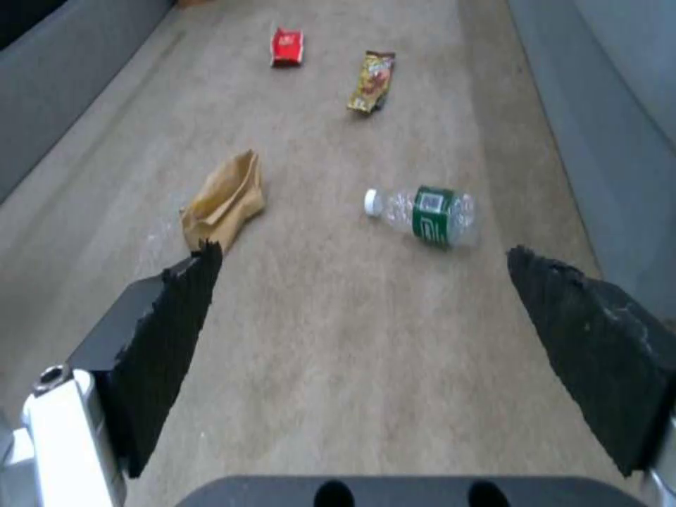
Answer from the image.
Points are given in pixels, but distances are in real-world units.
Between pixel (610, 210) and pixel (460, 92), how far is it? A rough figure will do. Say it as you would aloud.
Fifteen inches.
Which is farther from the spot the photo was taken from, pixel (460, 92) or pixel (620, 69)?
Pixel (460, 92).
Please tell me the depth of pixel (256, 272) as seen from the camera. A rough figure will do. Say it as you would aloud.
Twenty-two inches.
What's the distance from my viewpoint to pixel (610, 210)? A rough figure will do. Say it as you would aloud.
Seventeen inches.
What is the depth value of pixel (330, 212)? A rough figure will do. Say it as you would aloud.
Twenty-four inches.
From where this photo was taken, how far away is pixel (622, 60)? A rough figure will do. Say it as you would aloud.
Fourteen inches.
